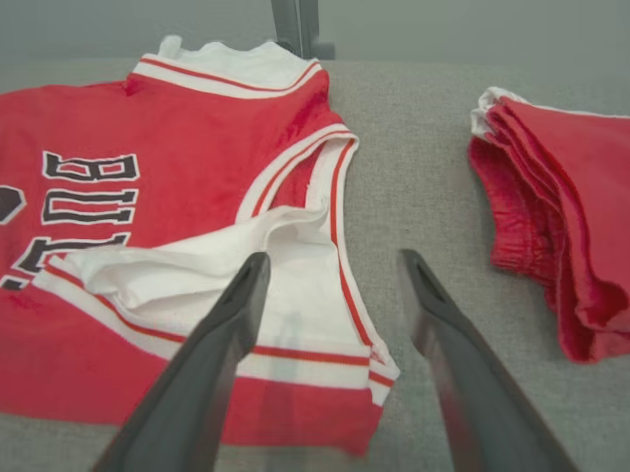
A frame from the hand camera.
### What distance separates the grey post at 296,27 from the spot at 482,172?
48.8 centimetres

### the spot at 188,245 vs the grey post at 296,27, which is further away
the grey post at 296,27

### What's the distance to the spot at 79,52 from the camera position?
61.4 centimetres

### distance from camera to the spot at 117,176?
21.2 centimetres

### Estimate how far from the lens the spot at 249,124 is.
23.5 centimetres

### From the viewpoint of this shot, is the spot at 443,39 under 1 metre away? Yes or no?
yes

